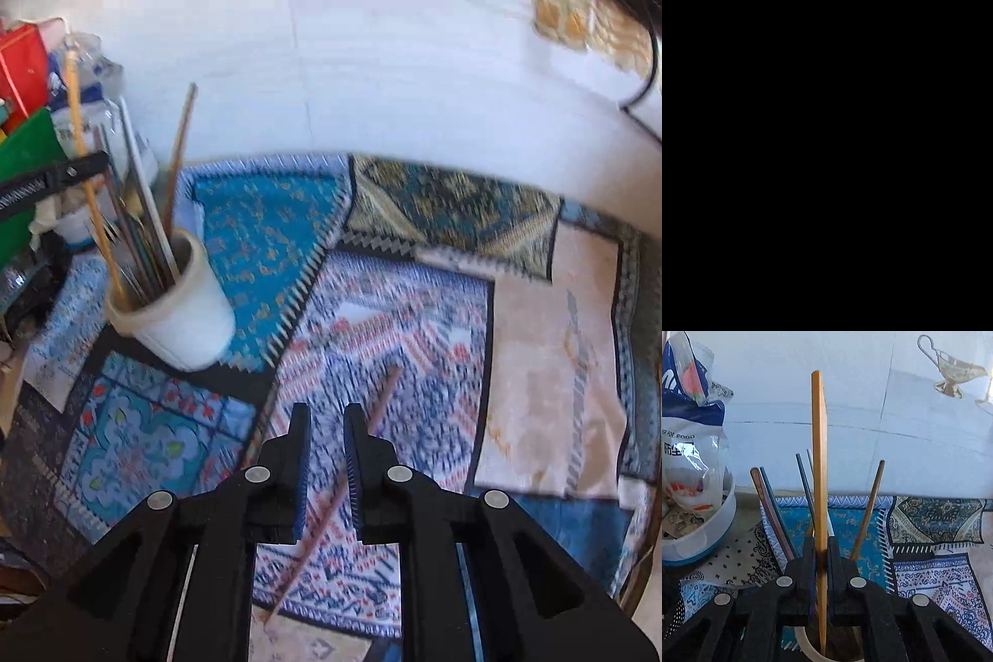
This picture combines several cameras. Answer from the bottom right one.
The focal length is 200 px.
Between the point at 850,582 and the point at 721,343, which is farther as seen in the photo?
the point at 721,343

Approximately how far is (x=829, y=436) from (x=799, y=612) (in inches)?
10.28

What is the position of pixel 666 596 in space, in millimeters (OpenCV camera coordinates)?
(-205, 130, 171)

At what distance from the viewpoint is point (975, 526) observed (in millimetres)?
369

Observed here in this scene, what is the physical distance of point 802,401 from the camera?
0.256 meters

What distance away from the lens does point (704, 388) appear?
133mm

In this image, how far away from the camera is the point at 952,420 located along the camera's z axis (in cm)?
25.8

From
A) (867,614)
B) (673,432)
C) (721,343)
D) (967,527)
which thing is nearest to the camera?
(867,614)

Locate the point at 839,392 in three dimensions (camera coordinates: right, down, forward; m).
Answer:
(0.018, -0.140, 0.246)

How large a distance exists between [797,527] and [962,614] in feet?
1.087

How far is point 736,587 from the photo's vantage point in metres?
0.245

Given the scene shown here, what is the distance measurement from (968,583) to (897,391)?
346 mm

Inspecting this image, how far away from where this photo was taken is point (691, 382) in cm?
13.1

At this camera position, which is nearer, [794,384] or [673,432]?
[673,432]

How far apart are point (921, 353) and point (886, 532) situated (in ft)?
1.007

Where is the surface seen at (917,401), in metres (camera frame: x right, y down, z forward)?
(0.131, -0.136, 0.247)

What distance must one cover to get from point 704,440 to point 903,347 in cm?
27.3

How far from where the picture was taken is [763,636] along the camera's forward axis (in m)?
0.050

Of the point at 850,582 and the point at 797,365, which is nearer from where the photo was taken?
the point at 850,582

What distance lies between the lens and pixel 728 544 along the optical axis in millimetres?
293

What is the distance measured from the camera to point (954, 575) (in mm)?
289

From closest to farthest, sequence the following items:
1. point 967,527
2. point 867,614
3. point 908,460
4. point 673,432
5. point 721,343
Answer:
point 867,614 → point 673,432 → point 721,343 → point 908,460 → point 967,527

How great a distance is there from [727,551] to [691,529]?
0.233 ft
